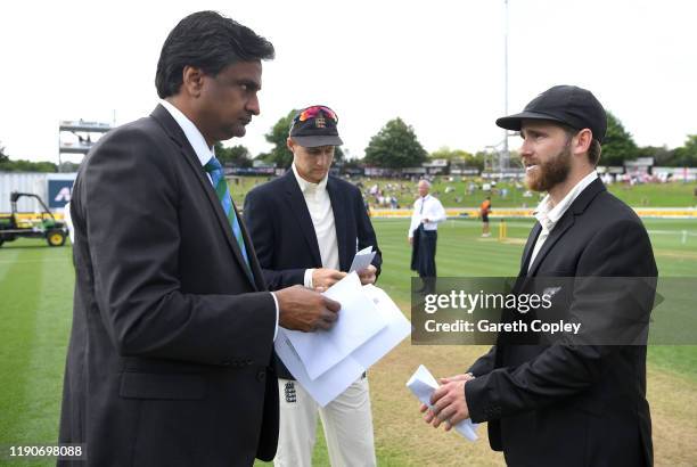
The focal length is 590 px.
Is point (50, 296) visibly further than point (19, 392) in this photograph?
Yes

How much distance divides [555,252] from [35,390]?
614cm

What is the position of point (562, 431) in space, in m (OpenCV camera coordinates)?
(0.88, 0.82, 2.42)

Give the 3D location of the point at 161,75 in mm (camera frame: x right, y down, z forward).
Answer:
(-694, -584, 2168)

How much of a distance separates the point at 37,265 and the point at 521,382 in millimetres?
18755

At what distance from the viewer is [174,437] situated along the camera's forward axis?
75.8 inches

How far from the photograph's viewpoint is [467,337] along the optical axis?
6.84 meters

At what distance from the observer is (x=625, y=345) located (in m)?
2.38

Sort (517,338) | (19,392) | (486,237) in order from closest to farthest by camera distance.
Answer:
1. (517,338)
2. (19,392)
3. (486,237)

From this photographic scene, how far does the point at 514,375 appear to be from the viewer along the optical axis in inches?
97.0

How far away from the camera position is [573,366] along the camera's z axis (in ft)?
7.55

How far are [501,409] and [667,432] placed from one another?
3539mm

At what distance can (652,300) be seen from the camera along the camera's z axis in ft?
7.94

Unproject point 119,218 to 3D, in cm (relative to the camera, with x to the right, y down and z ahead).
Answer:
(-69, -5, 176)

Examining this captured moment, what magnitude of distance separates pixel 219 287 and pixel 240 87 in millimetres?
757

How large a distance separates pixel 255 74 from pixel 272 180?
1.73m

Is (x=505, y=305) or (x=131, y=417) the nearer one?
(x=131, y=417)

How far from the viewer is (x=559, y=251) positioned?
247cm

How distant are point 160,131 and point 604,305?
5.82 feet

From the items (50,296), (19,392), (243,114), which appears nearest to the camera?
(243,114)

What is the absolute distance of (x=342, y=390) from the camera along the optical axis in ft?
7.68

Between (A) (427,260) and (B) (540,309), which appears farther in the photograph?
(A) (427,260)

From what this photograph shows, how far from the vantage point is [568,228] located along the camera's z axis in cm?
252
